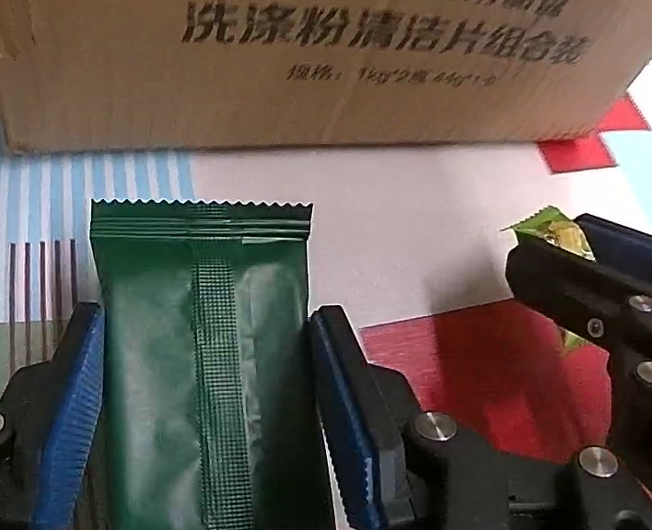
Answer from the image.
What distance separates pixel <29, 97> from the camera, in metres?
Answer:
0.132 metres.
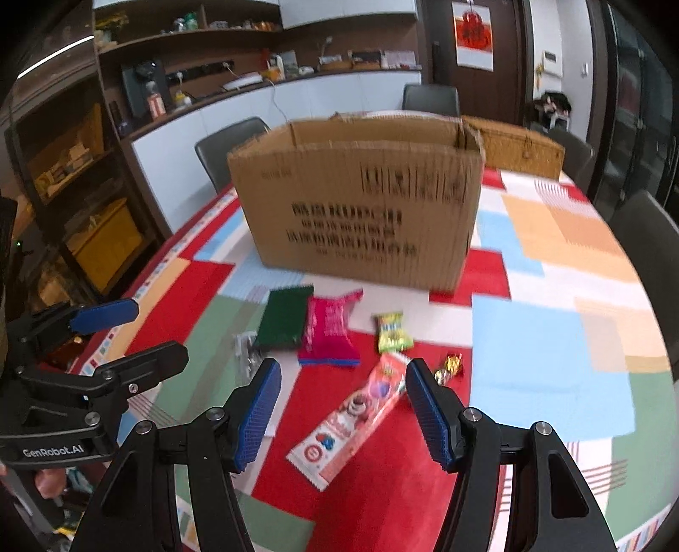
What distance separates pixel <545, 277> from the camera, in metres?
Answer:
0.262 metres.
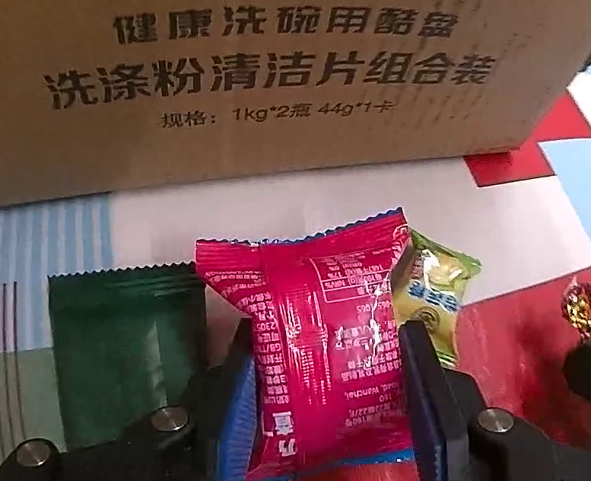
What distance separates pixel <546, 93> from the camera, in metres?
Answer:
0.153 metres.
